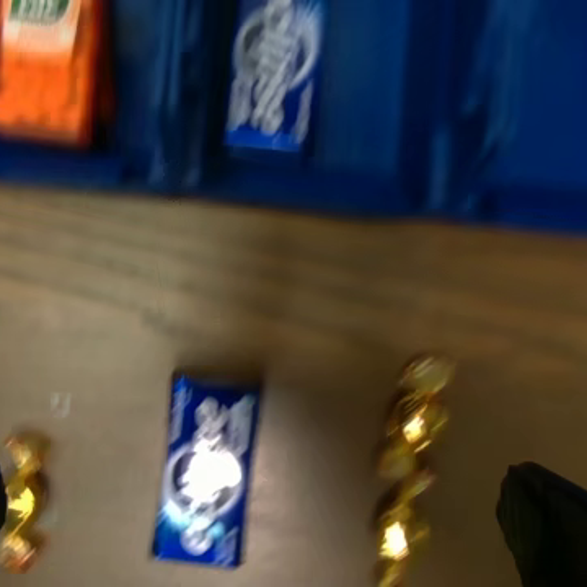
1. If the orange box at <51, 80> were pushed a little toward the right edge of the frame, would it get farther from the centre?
no
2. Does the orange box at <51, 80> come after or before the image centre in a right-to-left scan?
after
